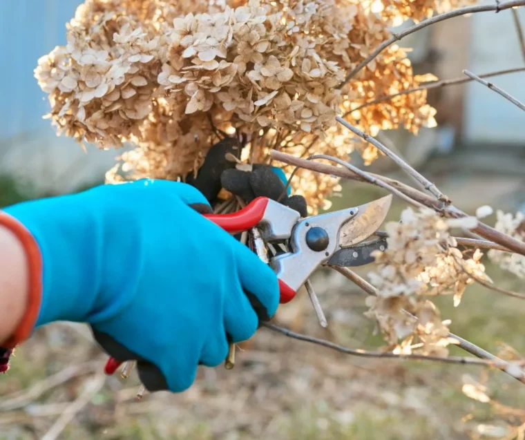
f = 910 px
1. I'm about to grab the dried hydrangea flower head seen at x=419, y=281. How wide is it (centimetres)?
Around 8.7 cm.
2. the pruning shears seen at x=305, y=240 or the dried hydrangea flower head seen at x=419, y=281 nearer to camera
The dried hydrangea flower head.
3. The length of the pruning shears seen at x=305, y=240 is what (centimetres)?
Around 21.4 cm.
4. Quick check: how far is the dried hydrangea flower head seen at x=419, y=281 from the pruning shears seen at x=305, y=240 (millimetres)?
Around 107 mm.
